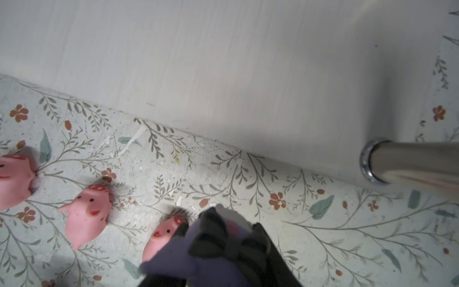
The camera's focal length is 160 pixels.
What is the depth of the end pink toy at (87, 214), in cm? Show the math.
Physical size ≈ 4.0 cm
Opposite edges: (76, 196), (99, 233)
Size in pixels = √((99 − 76)² + (233 − 196)²) = 44 px
Distance from the camera = focal length × physical size ÷ size in pixels = 160 × 4.0 ÷ 44 = 14.5 cm
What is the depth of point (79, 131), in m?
0.165
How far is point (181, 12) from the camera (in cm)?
10.4
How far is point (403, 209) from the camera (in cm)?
18.2
